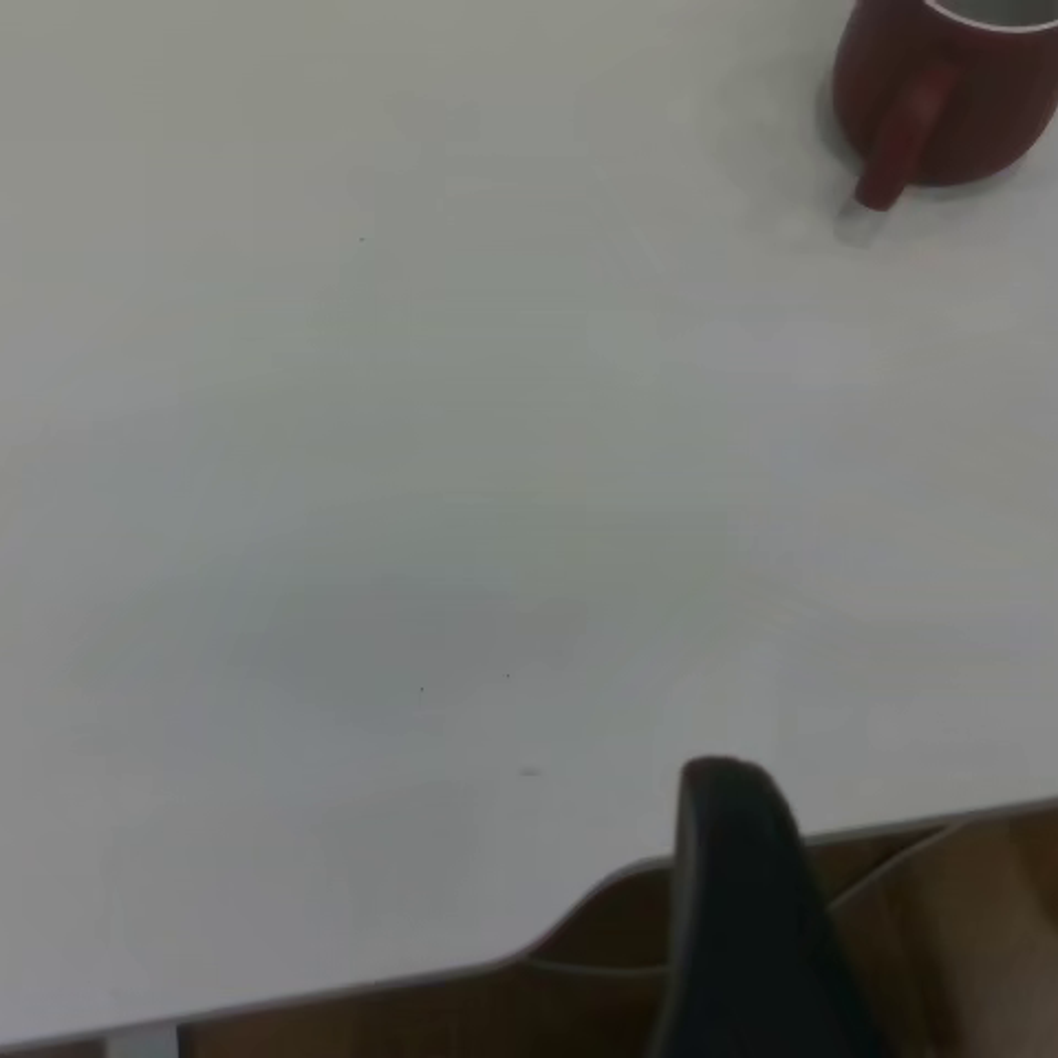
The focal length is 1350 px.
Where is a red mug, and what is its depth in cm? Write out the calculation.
Position in the image: (959, 89)
Endpoints: (834, 105), (1056, 105)
Size in pixels = 1056 - 834 = 222 px
Real size ~ 8.5 cm
Depth = focal length * real size / size in pixels = 1350 * 8.5 / 222 = 51.7 cm
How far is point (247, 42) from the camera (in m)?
0.613
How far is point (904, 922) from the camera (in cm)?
126.5
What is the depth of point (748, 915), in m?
0.097
